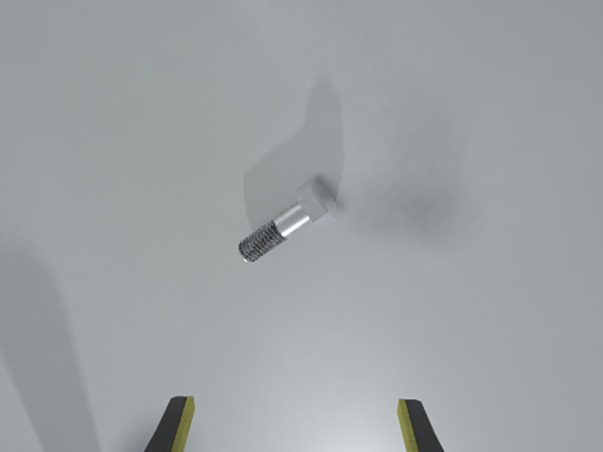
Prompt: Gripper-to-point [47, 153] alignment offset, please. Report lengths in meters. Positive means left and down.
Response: [+0.180, -0.020]

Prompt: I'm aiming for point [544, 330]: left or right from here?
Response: right

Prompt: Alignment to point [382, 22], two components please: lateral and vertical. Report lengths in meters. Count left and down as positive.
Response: [-0.045, -0.105]

